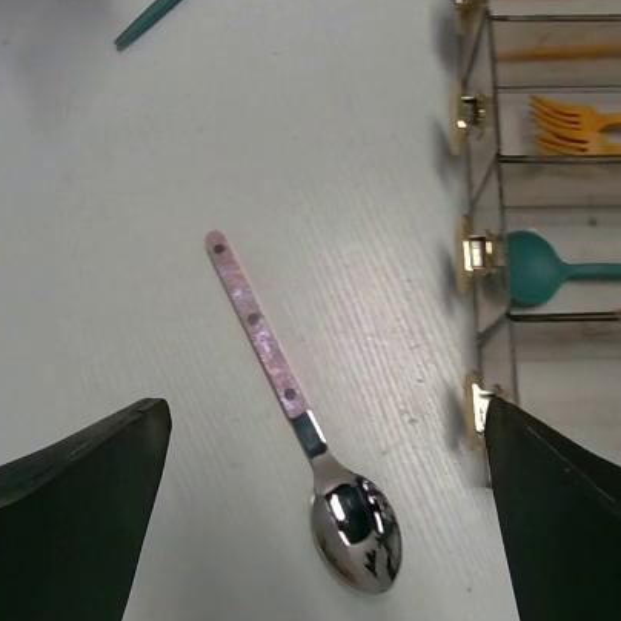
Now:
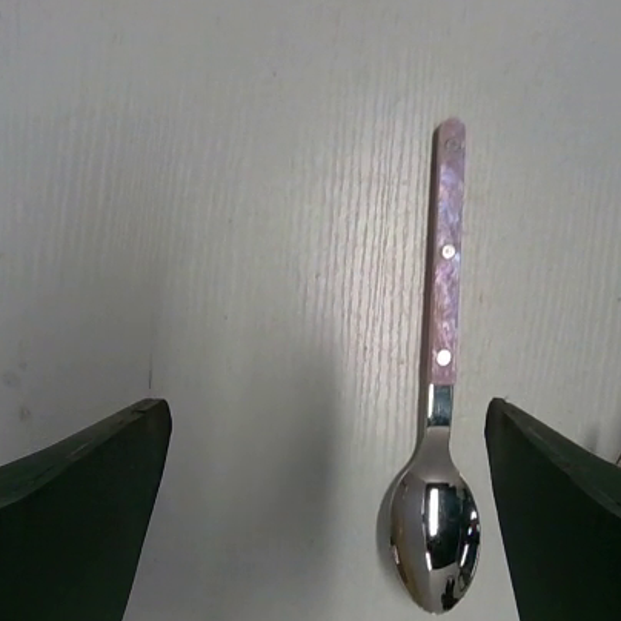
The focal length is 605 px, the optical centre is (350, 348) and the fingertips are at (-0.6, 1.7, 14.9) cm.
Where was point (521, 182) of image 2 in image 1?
[284, 244]
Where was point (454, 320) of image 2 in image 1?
[285, 364]
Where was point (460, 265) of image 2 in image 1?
[268, 323]
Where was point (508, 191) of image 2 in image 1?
[277, 256]
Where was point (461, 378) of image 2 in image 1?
[318, 403]
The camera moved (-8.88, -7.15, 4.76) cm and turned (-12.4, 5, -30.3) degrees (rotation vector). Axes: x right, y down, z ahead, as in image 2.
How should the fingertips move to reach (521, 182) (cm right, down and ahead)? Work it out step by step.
Same point in image 1: (284, 244)
Lens distortion: small
Without the rotation = (284, 244) rotated by (12.4, -5, 30.3) degrees = (328, 71)
Shift in x = 328 - 521 = -193 px
Pixels from centre = 328 - 350 = -22 px
Depth = (focal length × move right - pixels from centre × move ahead) / shift = (605 × (-8.88) - (-22) × 4.76) / (-193) = (-5372.4 - (-104.72)) / (-193) = -5267.68 / (-193) = 27.3 cm
Right of the camera = (x - centre x) × depth / focal length = (521 - 350) × 27.3 / 605 = 7.7 cm
Down from the camera = (y - centre y) × depth / focal length = (182 - 348) × 27.3 / 605 = -7.5 cm
Offset = (right, down, depth) - fingertips = (7.7, -7.5, 27.3) - (-0.6, 1.7, 14.9) = (8.3, -9.2, 12.4) cm
Between the fingers? no
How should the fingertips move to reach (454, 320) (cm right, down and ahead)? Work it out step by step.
Same point in image 1: (285, 364)
Lens distortion: small
Without the rotation = (285, 364) rotated by (12.4, -5, 30.3) degrees = (267, 186)
Shift in x = 267 - 454 = -187 px
Pixels from centre = 267 - 350 = -83 px
Depth = (focal length × move right - pixels from centre × move ahead) / shift = (605 × (-8.88) - (-83) × 4.76) / (-187) = (-5372.4 - (-395.08)) / (-187) = -4977.32 / (-187) = 26.6 cm
Right of the camera = (x - centre x) × depth / focal length = (454 - 350) × 26.6 / 605 = 4.6 cm
Down from the camera = (y - centre y) × depth / focal length = (320 - 348) × 26.6 / 605 = -1.2 cm
Offset = (right, down, depth) - fingertips = (4.6, -1.2, 26.6) - (-0.6, 1.7, 14.9) = (5.2, -2.9, 11.7) cm
Between the fingers? no
